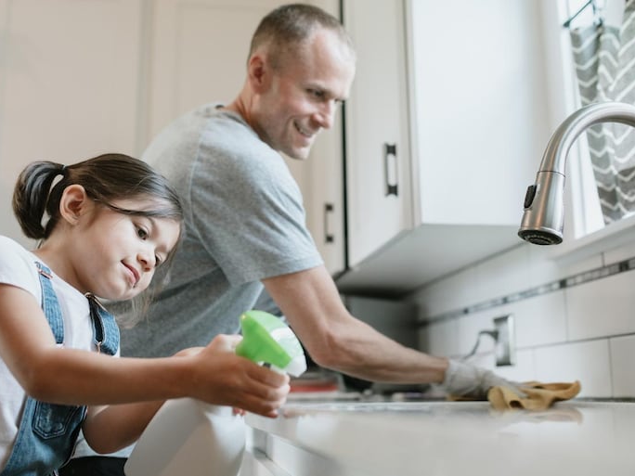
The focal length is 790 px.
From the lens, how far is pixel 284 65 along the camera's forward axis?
1419 mm

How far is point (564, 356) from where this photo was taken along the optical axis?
1484 mm

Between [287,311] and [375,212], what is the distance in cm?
63

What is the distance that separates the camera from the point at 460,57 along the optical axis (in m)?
1.58

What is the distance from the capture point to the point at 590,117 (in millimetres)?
890

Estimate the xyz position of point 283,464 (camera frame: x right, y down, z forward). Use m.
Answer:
(-0.03, 0.22, 0.77)

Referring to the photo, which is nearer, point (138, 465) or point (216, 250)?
point (138, 465)

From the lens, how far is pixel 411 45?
1.57 metres

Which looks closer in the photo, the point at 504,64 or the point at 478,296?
the point at 504,64

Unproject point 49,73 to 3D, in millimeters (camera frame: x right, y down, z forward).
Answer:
(-908, -557, 2671)

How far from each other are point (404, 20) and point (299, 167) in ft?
3.87

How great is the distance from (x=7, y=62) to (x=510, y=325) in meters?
1.90

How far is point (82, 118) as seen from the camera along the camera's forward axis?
2.66m

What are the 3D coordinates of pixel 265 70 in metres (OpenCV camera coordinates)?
(-0.09, -0.31, 1.44)

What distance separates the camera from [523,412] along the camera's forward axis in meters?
1.01

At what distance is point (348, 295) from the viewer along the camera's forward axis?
254cm

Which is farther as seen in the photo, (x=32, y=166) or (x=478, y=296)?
(x=478, y=296)

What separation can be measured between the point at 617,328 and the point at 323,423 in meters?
0.67

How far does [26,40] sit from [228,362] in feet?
8.14

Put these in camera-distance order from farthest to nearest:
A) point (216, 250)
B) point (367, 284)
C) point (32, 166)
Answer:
point (367, 284), point (216, 250), point (32, 166)

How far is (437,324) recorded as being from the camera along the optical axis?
87.8 inches

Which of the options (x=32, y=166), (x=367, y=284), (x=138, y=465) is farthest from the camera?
(x=367, y=284)

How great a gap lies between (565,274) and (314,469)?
992 millimetres
